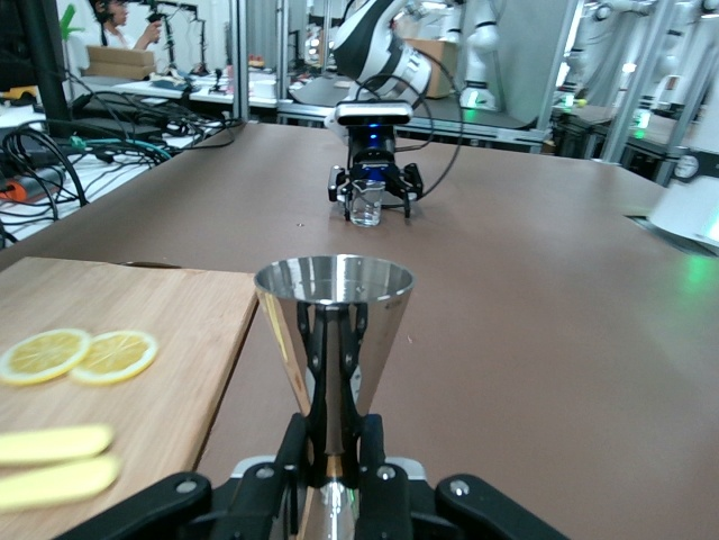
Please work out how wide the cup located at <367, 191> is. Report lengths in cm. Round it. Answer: About 5 centimeters across.
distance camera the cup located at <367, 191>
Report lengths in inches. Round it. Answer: 25 inches from the camera.
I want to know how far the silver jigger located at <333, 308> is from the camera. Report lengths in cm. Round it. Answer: I'd say 11 centimeters.
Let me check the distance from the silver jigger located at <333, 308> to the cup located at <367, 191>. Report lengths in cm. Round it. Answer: It comes to 55 centimeters.
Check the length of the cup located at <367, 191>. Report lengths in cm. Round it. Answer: around 7 centimeters
